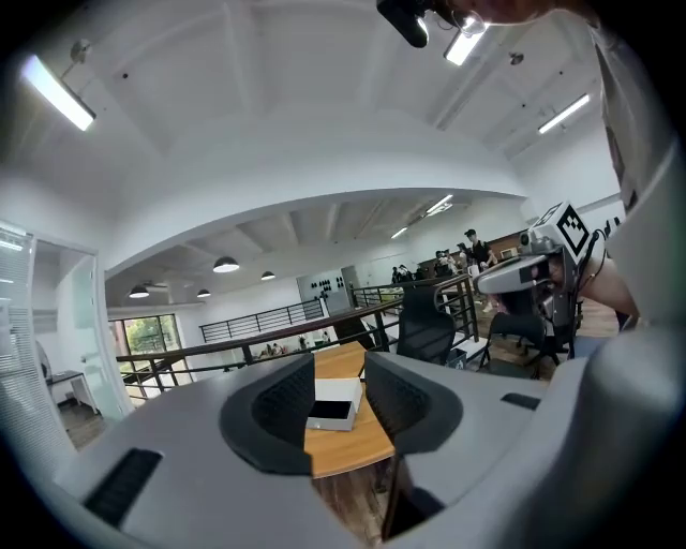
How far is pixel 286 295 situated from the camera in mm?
6625

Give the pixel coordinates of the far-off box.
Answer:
[334, 403]

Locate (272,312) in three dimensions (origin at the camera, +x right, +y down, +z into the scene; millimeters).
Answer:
(-2892, 1610, 6381)

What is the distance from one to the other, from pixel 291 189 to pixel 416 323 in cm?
155.7

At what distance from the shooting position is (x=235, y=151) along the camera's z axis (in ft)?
4.53

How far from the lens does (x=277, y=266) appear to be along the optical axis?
628.3 cm

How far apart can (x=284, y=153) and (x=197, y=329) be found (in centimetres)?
746.7

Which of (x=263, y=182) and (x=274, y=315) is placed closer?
(x=263, y=182)

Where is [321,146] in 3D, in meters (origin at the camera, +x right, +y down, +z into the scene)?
(-0.233, -1.441, 1.531)

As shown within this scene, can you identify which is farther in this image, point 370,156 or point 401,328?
point 370,156

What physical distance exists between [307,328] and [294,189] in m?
1.30

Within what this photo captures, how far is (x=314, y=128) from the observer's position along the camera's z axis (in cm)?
154.9

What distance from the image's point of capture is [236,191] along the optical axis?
1.33 m

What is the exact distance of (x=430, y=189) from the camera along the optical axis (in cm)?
177.7

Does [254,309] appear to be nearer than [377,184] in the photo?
No

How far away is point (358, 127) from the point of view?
1645 millimetres

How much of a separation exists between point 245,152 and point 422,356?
96.86 inches

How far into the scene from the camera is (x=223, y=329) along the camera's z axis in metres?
5.71
